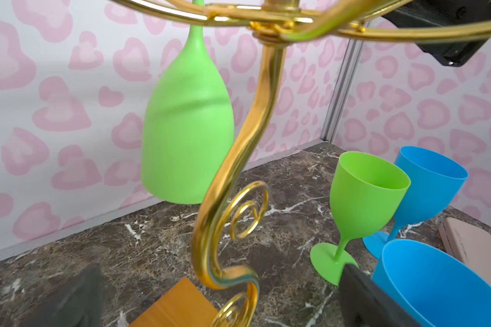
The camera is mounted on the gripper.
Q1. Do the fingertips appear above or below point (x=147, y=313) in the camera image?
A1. above

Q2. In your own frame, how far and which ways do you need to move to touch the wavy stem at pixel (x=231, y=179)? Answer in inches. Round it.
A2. right by 0, up by 1 and forward by 1

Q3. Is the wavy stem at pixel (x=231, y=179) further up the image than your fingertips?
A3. yes

